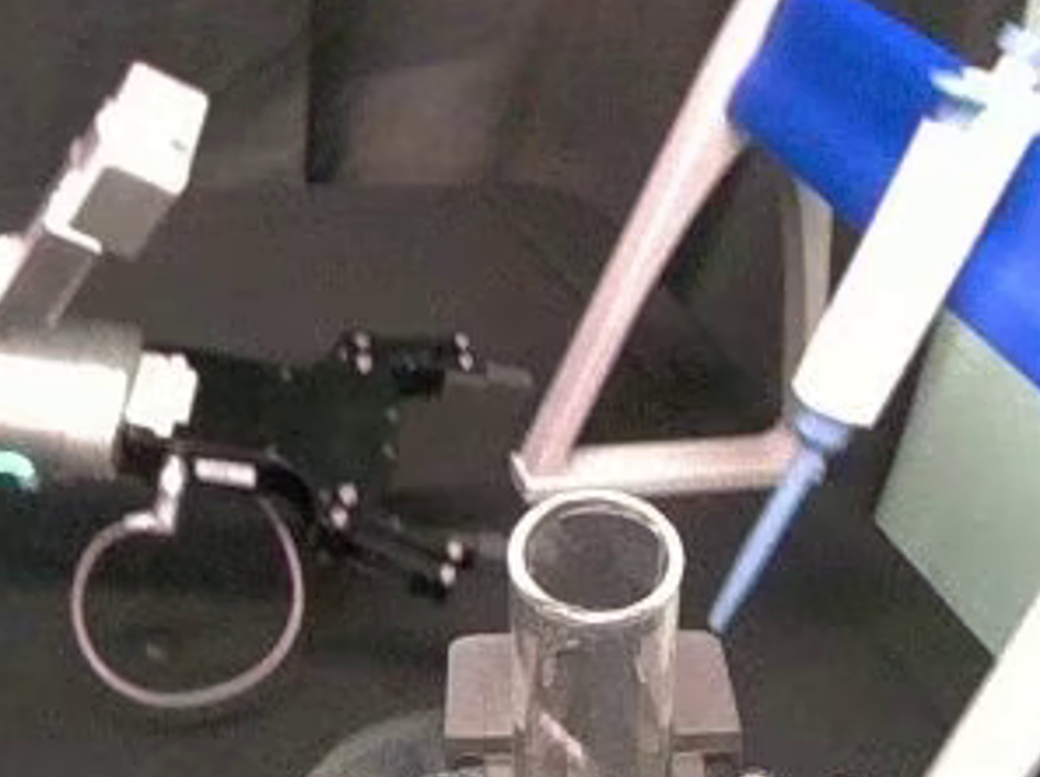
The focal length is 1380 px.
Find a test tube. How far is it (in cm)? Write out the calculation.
Position in the image: (597, 558)
Endpoints: (516, 724), (670, 724)
Size in the image = 670 - 516 = 154 px
Actual size: about 1.8 cm
Distance = focal length * actual size / size in the image = 1380 * 1.8 / 154 = 16.1 cm
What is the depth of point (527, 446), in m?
0.673
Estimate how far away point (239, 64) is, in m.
0.877
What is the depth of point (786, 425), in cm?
72.7
